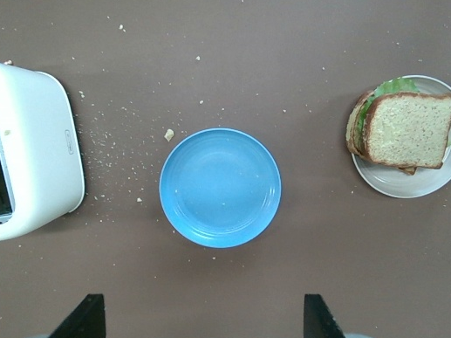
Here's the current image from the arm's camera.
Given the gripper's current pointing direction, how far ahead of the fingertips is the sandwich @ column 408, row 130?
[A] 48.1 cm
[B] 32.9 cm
B
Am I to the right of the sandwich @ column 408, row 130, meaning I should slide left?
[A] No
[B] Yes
A
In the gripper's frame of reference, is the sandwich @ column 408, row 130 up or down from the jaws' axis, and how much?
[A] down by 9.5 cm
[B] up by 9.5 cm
B
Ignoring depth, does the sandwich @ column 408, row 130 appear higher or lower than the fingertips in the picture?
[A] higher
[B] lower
A
